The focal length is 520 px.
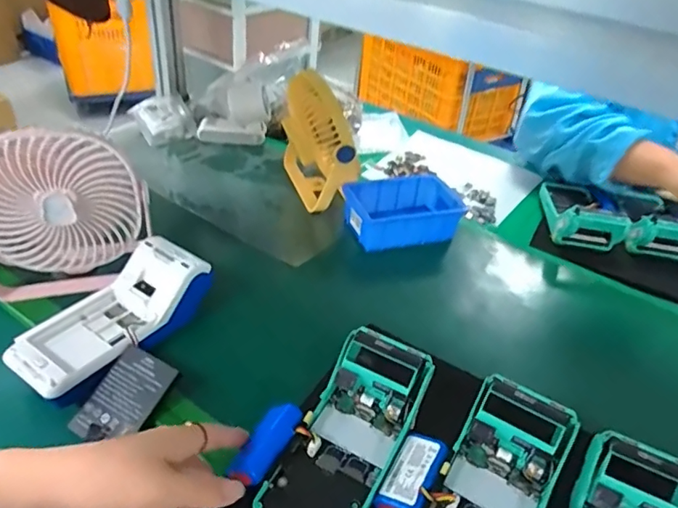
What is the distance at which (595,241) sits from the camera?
721 mm

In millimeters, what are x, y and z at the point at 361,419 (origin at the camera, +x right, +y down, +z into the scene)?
(19, 141, 446)

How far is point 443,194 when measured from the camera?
73.5 centimetres

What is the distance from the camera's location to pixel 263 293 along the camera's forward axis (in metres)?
0.687

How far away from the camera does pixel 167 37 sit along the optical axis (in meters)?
0.941

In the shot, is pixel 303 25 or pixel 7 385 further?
pixel 303 25

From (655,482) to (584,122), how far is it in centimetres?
53.7

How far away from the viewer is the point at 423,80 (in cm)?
233.7

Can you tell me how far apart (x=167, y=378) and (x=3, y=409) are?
0.588ft

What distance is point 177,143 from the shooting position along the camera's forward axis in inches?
34.56

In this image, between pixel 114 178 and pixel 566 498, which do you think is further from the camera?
pixel 114 178

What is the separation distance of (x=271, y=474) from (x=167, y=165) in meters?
0.549

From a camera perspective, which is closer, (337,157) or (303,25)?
(337,157)

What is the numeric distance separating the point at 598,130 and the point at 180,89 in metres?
0.718

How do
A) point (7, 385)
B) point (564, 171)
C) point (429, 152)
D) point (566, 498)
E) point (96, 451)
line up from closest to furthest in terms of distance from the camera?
point (96, 451) < point (566, 498) < point (7, 385) < point (564, 171) < point (429, 152)

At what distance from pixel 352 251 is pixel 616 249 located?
14.67 inches

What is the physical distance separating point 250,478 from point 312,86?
482 millimetres

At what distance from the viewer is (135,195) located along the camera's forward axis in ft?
1.812

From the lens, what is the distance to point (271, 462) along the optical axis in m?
0.392

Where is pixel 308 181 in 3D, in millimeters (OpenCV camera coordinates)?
(-46, -111, 792)

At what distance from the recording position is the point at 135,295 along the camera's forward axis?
0.534m

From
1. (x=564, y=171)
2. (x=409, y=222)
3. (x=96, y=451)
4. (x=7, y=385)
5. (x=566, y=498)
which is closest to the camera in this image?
(x=96, y=451)

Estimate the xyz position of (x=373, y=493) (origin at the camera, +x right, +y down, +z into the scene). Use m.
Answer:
(0.025, 0.175, 0.382)
